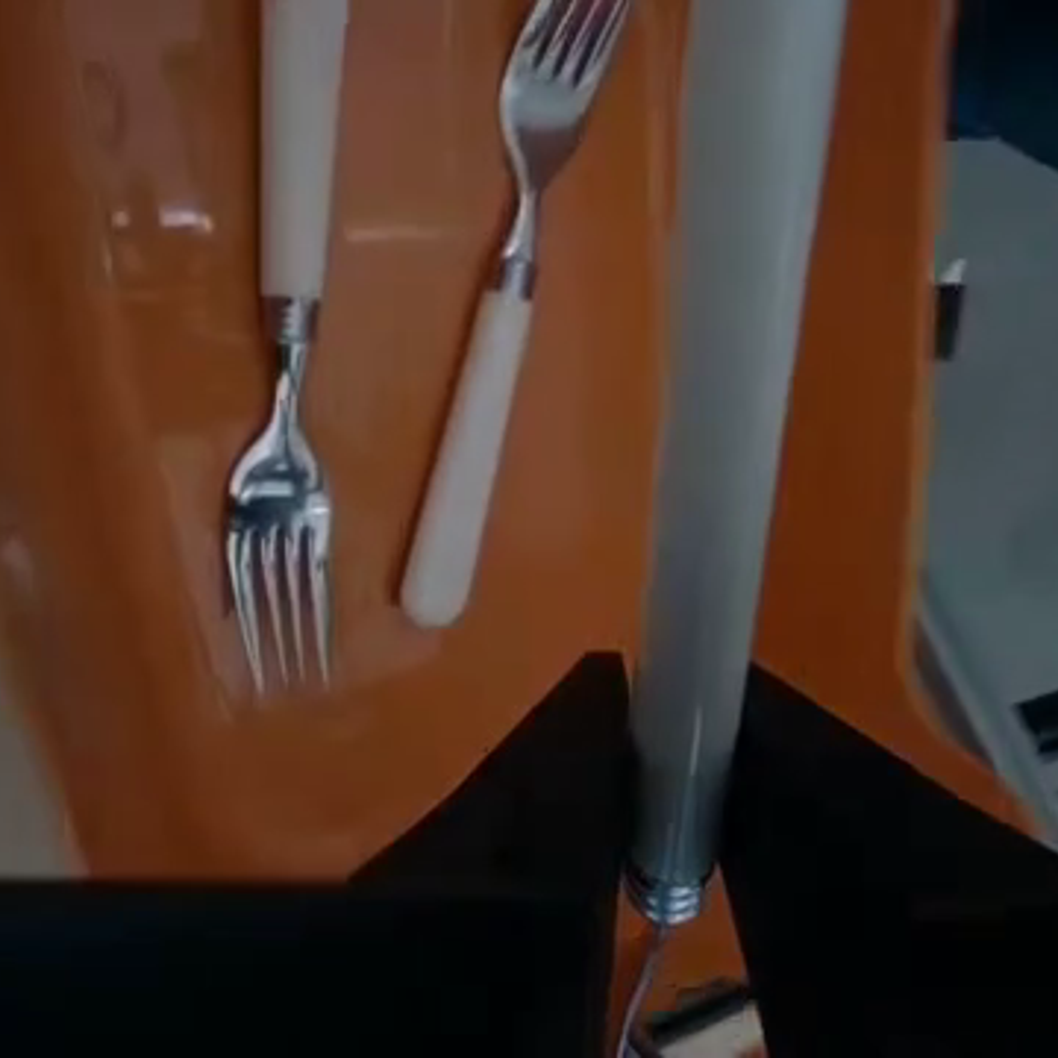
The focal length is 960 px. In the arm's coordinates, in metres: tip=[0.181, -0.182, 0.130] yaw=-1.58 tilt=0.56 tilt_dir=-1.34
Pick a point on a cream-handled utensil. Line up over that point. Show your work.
Cream-handled utensil: pixel (730, 383)
Going straight down, the gripper lands at: (325, 505)
Gap right in the picture ≈ -0.016 m (as if seen from straight overhead; perspective puts the point's pixel right of the landing spot)
Gap up in the picture ≈ 0.039 m
Picture right, in the arm's axes = (cos(yaw), sin(yaw)) = (cos(-1.58), sin(-1.58)) = (-0.009, -1.000)
Picture up, in the arm's axes = (-sin(yaw), cos(yaw)) = (1.000, -0.009)
Move = gap right · picture right + gap up · picture up = -0.016 · (-0.009, -1.000) + 0.039 · (1.000, -0.009) = (0.039, 0.016) m
Target = tip + move = (0.181, -0.182) + (0.039, 0.016) = (0.220, -0.166) m
Distance to move = √(0.039² + 0.016²) = 0.042 m
Already lined up (within 0.02 m)? 0.042 ≥ 0.02, so no
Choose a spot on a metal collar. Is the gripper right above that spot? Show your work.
Metal collar: pixel (668, 906)
Going straight down, the gripper lands at: (325, 505)
Gap right in the picture ≈ -0.015 m (as if seen from straight overhead; perspective puts the point's pixel right of the landing spot)
Gap up in the picture ≈ -0.010 m
Picture right, in the arm's axes = (cos(yaw), sin(yaw)) = (cos(-1.58), sin(-1.58)) = (-0.009, -1.000)
Picture up, in the arm's axes = (-sin(yaw), cos(yaw)) = (1.000, -0.009)
Move = gap right · picture right + gap up · picture up = -0.015 · (-0.009, -1.000) + (-0.010) · (1.000, -0.009) = (-0.010, 0.015) m
Target = tip + move = (0.181, -0.182) + (-0.010, 0.015) = (0.171, -0.167) m
Distance to move = √((-0.010)² + 0.015²) = 0.018 m
Lined up (within 0.02 m)? 0.018 < 0.02, so yes
